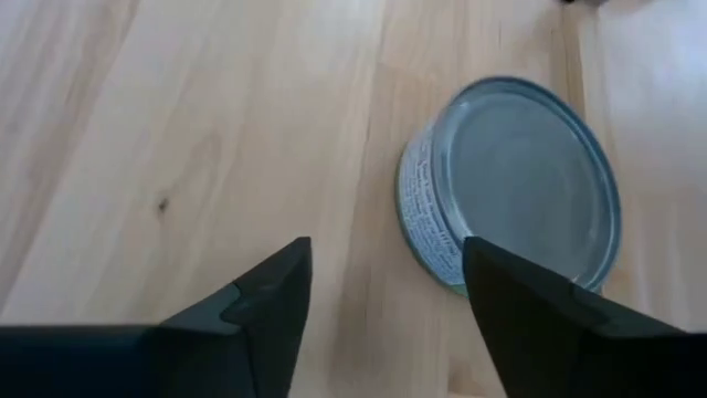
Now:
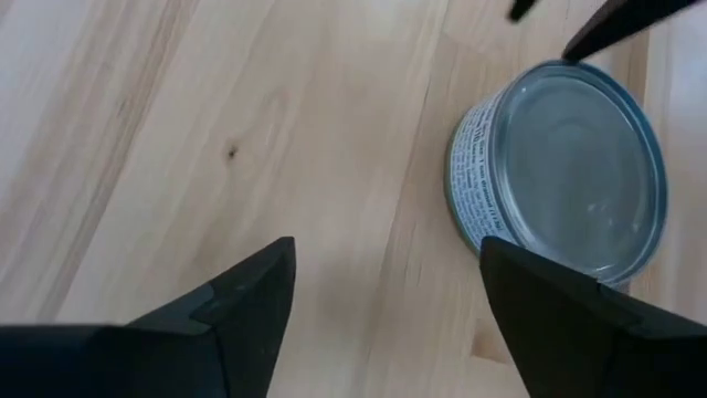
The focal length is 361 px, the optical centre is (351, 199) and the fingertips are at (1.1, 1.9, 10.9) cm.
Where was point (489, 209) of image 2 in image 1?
[441, 234]
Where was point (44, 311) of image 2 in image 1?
out of view
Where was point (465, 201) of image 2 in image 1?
[418, 228]
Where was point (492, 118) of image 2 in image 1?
[431, 140]
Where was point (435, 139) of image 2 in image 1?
[382, 170]
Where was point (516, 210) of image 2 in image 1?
[468, 231]
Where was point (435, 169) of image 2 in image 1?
[386, 201]
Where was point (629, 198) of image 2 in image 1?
[583, 207]
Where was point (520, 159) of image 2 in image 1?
[466, 179]
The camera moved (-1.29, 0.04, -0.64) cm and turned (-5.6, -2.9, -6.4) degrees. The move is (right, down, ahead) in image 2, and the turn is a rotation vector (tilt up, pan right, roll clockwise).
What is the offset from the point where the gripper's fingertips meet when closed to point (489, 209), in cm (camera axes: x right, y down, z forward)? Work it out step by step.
In image 1: (441, 234)
Lens distortion: small
With the camera's turn undone = (441, 234) rotated by (5.6, 2.9, 6.4) degrees = (457, 210)
Parallax in x = 457 − 489 = -32 px
Pixels from centre = 457 − 351 = 106 px
Depth = (focal length × move right − pixels from centre × move ahead) ÷ parallax = (361 × (-1.29) − 106 × (-0.64)) ÷ (-32) = (-465.69 − (-67.84)) ÷ (-32) = -397.85 ÷ (-32) = 12.4 cm
Right of the camera = (x − centre x) × depth ÷ focal length = (489 − 351) × 12.4 ÷ 361 = 4.7 cm
Down from the camera = (y − centre y) × depth ÷ focal length = (209 − 199) × 12.4 ÷ 361 = 0.3 cm
From the fingertips = (right, down, depth) − fingertips = (4.7, 0.3, 12.4) − (1.1, 1.9, 10.9) = (3.6, -1.6, 1.5) cm
Would closing now pinch that exact spot? no
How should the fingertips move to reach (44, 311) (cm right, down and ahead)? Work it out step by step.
In image 1: out of view, so can't triangulate
Depth by eye ≈ 10.2 cm
Right of the camera = (x − centre x) × depth ÷ focal length = (44 − 351) × 10.2 ÷ 361 = -8.7 cm
Down from the camera = (y − centre y) × depth ÷ focal length = (311 − 199) × 10.2 ÷ 361 = 3.2 cm
From the fingertips = (right, down, depth) − fingertips = (-8.7, 3.2, 10.2) − (1.1, 1.9, 10.9) = (-9.8, 1.3, -0.7) cm
Would closing now pinch that exact spot? no
